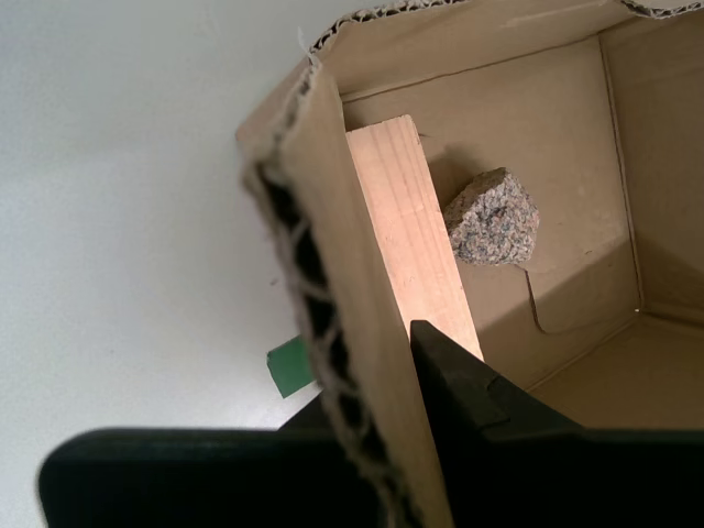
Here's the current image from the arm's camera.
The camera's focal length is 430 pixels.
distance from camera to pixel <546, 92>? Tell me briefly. The picture puts pixel <546, 92> at a depth of 252 mm.
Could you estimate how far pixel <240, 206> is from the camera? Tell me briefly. The camera is separated from pixel <240, 206> by 193 mm.
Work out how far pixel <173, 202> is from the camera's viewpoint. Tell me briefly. Looking through the camera, pixel <173, 202> is about 181 mm away.
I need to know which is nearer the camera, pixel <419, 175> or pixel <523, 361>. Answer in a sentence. When pixel <419, 175> and pixel <523, 361> are compared by distance to the camera, the closer is pixel <419, 175>.
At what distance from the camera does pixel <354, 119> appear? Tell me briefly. The z-distance from the camera to pixel <354, 119> is 206 mm.
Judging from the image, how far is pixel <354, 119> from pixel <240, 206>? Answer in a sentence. Taking depth into account, pixel <354, 119> and pixel <240, 206> are 68 mm apart.
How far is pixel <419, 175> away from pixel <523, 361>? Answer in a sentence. A straight line from pixel <419, 175> to pixel <523, 361> would be 155 mm long.
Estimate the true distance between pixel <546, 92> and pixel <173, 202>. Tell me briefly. From pixel <546, 92> to pixel <173, 202> it is 215 mm.
